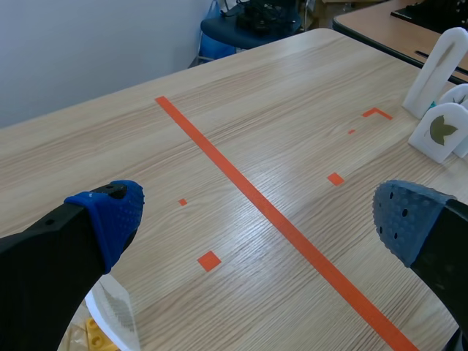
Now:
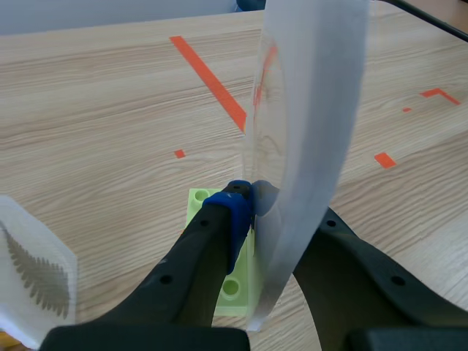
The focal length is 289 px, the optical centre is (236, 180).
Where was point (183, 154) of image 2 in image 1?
[185, 202]
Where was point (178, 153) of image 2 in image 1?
[181, 201]
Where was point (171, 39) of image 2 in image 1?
[156, 100]
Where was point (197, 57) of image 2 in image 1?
[180, 114]
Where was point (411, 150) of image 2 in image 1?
[355, 166]
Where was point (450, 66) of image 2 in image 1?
[385, 84]
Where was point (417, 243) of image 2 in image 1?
[362, 240]
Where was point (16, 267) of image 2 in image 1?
[108, 304]
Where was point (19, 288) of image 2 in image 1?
[112, 316]
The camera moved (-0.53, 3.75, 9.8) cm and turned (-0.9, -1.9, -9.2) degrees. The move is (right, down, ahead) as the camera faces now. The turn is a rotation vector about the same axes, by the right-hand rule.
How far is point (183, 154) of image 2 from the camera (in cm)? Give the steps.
In image 1: (185, 202)
Lens distortion: small
Corrected for the turn = (185, 202) rotated by (0.9, 1.9, 9.2) degrees = (192, 190)
Shift in y = 190 - 154 = 36 px
Pixels from centre = 190 - 180 = 10 px
Depth = (focal length · move down - pixels from centre · move ahead) / shift = (289 · 3.75 - 10 · 9.8) / 36 = (1083.75 - 98) / 36 = 985.75 / 36 = 27.4 cm
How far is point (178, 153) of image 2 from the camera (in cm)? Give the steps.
In image 1: (181, 201)
Lens distortion: small
Corrected for the turn = (181, 201) rotated by (0.9, 1.9, 9.2) degrees = (189, 188)
Shift in y = 188 - 153 = 35 px
Pixels from centre = 188 - 180 = 8 px
Depth = (focal length · move down - pixels from centre · move ahead) / shift = (289 · 3.75 - 8 · 9.8) / 35 = (1083.75 - 78.4) / 35 = 1005.35 / 35 = 28.7 cm
